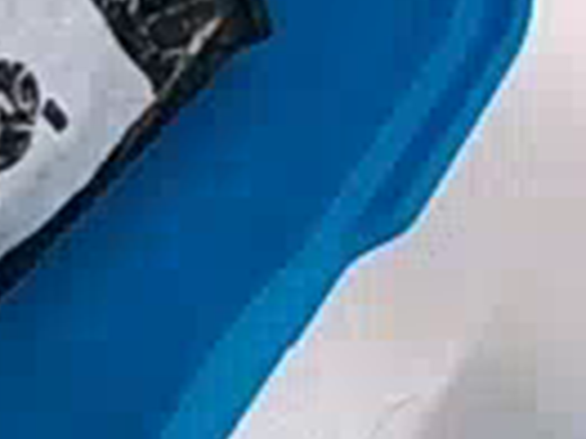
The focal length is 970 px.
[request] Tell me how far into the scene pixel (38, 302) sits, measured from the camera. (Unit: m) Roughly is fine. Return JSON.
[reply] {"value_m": 0.22}
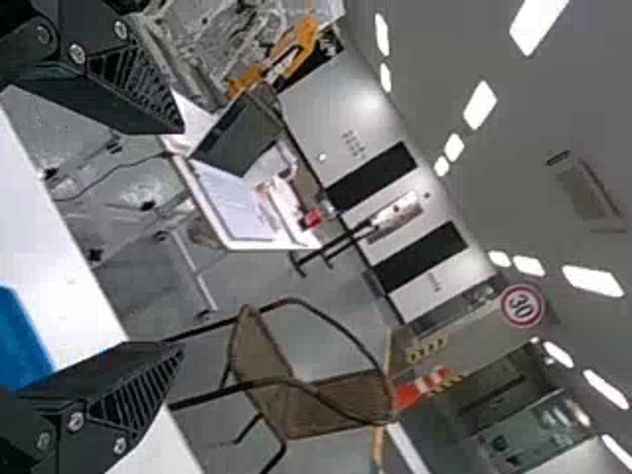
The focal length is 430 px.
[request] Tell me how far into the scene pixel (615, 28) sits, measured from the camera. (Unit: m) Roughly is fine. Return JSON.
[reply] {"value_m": 2.37}
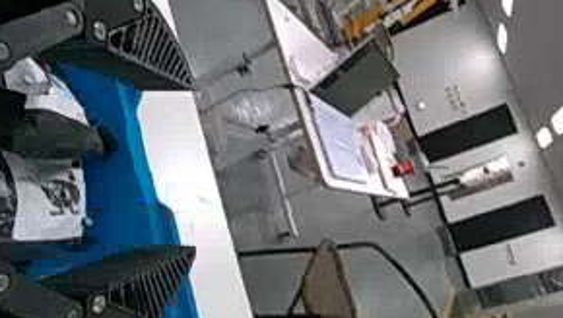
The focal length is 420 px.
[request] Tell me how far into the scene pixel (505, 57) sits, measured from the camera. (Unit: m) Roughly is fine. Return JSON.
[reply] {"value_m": 7.76}
